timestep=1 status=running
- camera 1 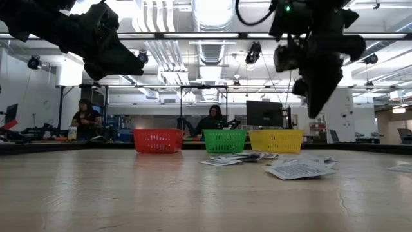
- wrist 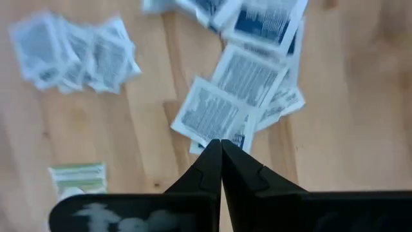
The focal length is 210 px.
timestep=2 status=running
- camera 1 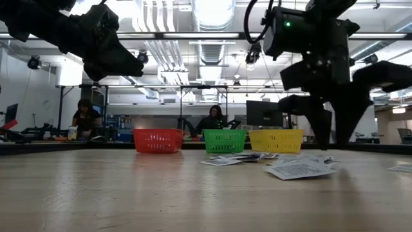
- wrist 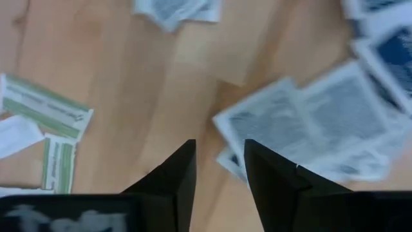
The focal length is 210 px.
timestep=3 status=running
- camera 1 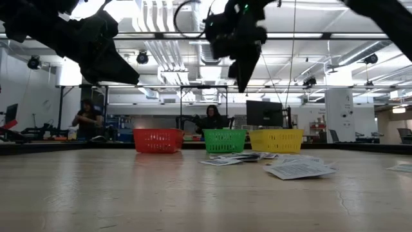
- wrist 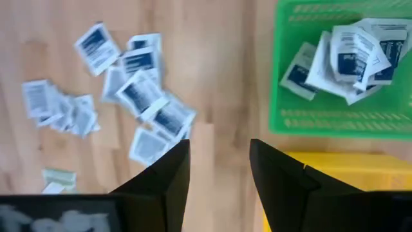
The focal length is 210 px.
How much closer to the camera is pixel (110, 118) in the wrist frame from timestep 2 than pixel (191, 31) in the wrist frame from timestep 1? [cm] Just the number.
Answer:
3.7
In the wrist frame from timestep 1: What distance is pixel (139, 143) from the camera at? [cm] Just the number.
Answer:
18.9
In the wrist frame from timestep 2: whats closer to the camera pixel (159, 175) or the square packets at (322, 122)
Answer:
pixel (159, 175)
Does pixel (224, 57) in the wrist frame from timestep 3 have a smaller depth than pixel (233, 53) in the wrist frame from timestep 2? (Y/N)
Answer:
N
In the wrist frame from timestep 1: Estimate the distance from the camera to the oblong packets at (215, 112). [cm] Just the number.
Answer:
17.3
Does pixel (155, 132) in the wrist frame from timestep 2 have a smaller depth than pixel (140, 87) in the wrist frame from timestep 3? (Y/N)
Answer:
Y
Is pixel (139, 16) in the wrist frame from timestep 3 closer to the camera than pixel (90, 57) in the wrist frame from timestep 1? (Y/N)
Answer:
N
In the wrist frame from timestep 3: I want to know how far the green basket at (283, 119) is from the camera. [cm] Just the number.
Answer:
20.4
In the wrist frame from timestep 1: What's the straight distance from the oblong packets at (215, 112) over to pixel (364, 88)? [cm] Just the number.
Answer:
11.3
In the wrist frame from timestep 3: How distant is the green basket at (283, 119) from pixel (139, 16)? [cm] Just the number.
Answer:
19.6
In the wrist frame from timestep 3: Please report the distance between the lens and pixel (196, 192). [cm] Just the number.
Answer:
28.9
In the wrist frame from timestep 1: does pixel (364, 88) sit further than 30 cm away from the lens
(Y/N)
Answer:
N
